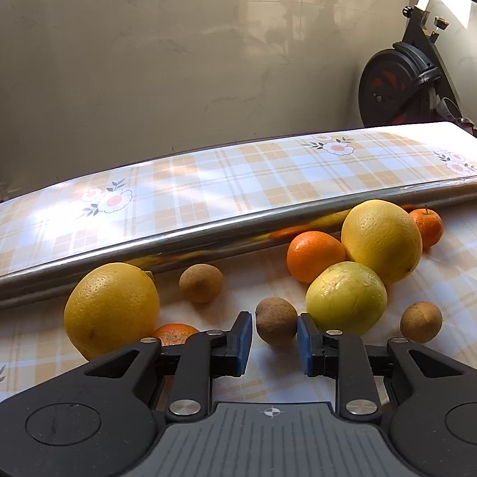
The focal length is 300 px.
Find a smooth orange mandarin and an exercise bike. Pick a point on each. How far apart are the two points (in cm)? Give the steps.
Smooth orange mandarin: at (313, 251), depth ≈ 19.1 cm
Exercise bike: at (406, 85), depth ≈ 94.5 cm
Difference in the image plane ≈ 79.6 cm
Depth difference = 94.5 - 19.1 = 75.4 cm
Total distance = √(difference in the image plane² + depth difference²) = √(79.6² + 75.4²) = 109.6 cm
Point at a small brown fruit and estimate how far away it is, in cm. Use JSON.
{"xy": [277, 316], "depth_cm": 14.6}
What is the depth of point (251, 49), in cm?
105.8
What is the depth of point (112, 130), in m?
1.086
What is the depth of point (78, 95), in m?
0.916
